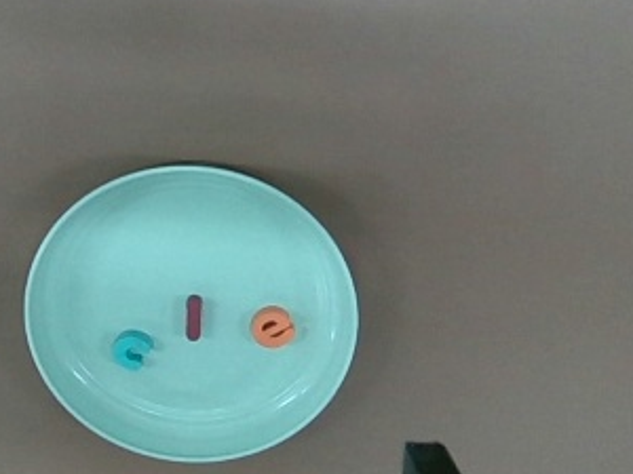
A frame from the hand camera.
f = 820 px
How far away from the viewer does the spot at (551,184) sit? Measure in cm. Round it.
49 cm
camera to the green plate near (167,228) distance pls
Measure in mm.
482 mm
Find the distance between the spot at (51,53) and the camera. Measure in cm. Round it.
44 cm
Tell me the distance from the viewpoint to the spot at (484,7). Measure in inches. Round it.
18 in
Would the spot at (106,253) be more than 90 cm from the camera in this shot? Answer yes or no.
no
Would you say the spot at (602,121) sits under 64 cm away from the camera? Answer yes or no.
yes
